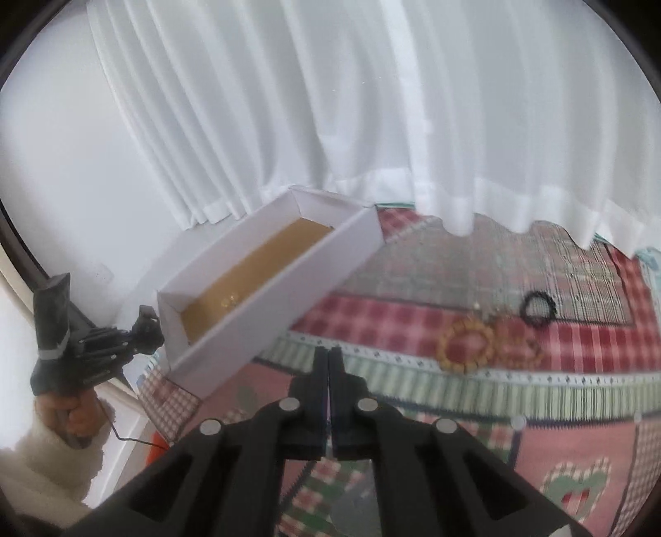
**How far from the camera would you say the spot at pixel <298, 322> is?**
0.454 m.

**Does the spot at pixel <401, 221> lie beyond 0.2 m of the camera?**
Yes.

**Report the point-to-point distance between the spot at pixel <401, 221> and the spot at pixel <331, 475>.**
0.520 m.

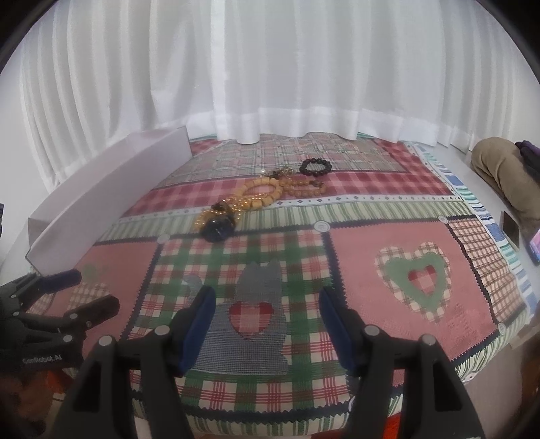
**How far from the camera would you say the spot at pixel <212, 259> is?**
0.268 m.

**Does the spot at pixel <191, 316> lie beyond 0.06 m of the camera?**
Yes.

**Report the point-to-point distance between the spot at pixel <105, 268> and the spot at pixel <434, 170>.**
0.782 m.

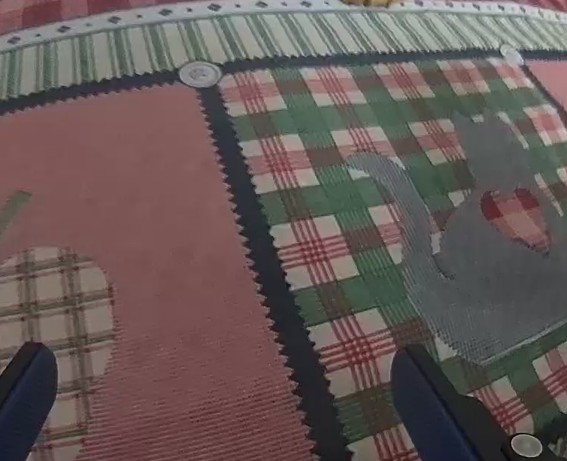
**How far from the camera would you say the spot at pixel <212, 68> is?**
0.249 m.

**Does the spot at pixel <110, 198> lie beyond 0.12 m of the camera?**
Yes.

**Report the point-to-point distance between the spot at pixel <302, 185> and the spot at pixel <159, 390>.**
0.114 m.

